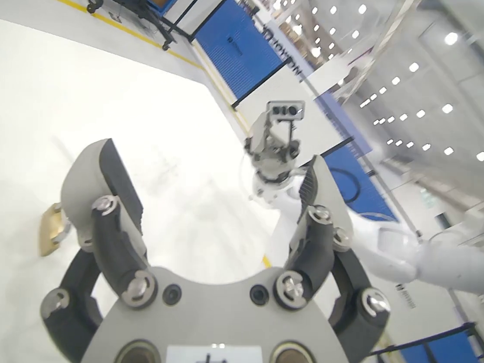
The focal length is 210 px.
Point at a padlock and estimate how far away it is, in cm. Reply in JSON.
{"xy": [52, 228], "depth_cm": 19.2}
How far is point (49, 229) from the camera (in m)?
0.19
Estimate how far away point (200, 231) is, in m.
0.40
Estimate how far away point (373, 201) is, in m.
2.86
